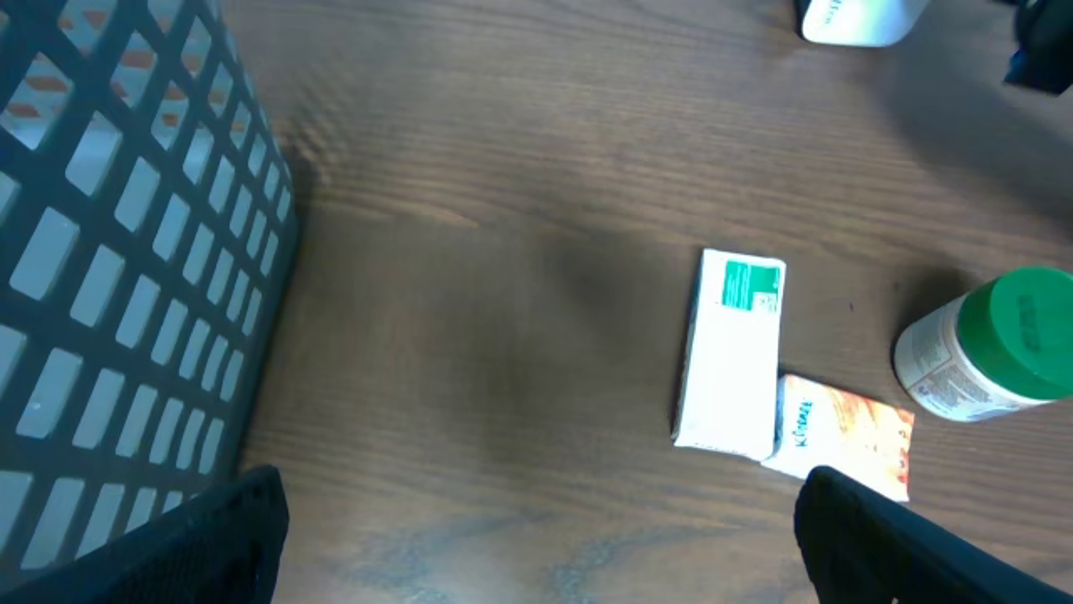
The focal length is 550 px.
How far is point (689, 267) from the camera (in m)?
0.367
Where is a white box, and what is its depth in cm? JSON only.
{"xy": [725, 425], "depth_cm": 30.0}
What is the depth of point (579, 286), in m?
0.360
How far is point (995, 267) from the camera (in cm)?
37.0
